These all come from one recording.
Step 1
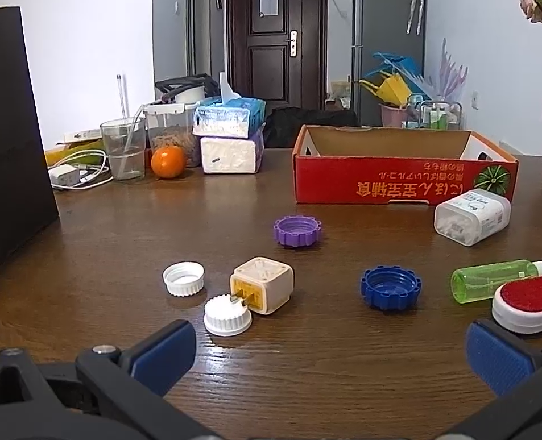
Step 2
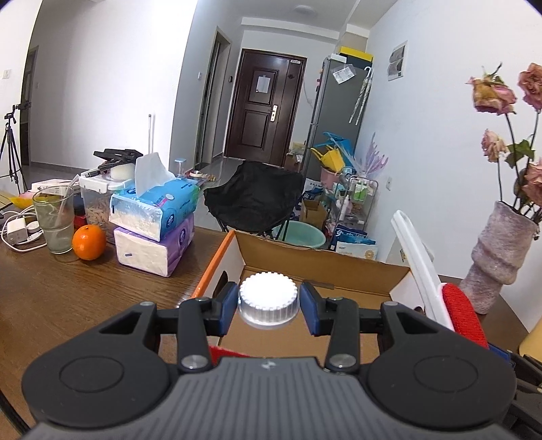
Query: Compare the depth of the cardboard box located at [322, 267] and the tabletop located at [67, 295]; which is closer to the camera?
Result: The tabletop.
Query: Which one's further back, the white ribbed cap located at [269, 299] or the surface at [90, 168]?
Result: The surface at [90, 168].
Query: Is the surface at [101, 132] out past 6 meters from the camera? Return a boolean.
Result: False
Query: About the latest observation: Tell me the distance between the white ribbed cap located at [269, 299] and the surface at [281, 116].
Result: 4.647 meters.
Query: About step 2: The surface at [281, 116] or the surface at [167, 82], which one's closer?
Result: The surface at [167, 82].
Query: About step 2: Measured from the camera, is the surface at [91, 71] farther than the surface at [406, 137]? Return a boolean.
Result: True
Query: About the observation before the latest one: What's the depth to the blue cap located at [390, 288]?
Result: 0.384 meters.
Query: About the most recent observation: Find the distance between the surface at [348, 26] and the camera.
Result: 2.614 meters.
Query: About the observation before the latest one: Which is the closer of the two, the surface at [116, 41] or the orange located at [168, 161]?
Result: The orange located at [168, 161].
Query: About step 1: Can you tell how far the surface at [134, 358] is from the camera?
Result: 0.107 meters.
